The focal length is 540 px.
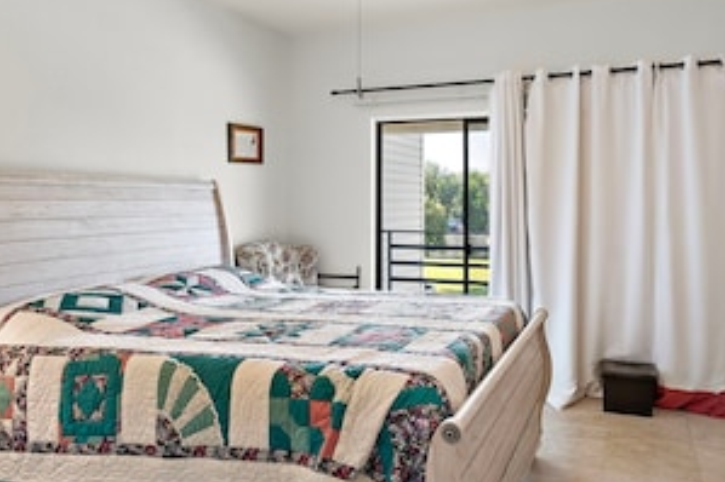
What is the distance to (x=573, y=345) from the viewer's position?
337cm

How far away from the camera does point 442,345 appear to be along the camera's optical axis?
6.50ft

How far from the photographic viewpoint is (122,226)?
3.17 meters

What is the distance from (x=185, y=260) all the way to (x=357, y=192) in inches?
53.8

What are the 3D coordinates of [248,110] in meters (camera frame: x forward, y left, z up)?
(4.09, 0.75, 0.99)

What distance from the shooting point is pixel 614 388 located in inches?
124

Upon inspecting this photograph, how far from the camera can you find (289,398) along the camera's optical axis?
1796mm

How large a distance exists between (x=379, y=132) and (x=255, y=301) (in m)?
1.83

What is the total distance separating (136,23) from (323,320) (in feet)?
7.01

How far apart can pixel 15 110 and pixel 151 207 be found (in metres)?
0.77

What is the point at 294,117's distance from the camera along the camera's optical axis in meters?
4.50

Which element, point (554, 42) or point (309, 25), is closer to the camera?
point (554, 42)

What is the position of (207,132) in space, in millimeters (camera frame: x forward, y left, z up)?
(3805, 950, 762)

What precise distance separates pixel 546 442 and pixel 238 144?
9.25ft

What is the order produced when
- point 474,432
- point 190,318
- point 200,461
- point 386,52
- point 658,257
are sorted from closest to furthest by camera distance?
point 474,432
point 200,461
point 190,318
point 658,257
point 386,52

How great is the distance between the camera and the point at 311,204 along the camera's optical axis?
4493 mm

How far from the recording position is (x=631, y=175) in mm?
3157

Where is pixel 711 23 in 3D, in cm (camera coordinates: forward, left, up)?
(285, -220, 137)

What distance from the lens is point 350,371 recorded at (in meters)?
1.75

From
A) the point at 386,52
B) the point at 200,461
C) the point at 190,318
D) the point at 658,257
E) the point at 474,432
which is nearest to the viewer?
the point at 474,432

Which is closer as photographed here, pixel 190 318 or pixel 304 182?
pixel 190 318

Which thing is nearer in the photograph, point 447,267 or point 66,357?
point 66,357

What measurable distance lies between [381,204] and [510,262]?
1201 millimetres
